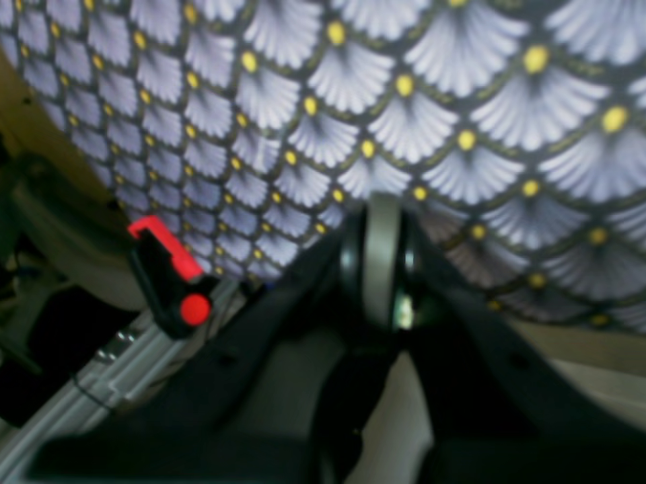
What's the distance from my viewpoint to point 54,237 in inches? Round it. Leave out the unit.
49
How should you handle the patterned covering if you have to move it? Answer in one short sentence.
Hold it gently by an edge and move it slowly so it doesn't crease or tear.
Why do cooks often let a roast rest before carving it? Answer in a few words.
So it keeps more of its juices.
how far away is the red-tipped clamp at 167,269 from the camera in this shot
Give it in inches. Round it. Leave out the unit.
11
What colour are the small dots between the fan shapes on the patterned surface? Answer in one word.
Yellow
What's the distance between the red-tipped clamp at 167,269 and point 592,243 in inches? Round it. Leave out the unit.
11
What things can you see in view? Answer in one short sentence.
I can see a surface with a fan-shaped pattern, a black and red clamp-like tool, a silvery metal frame and my dark gripper.
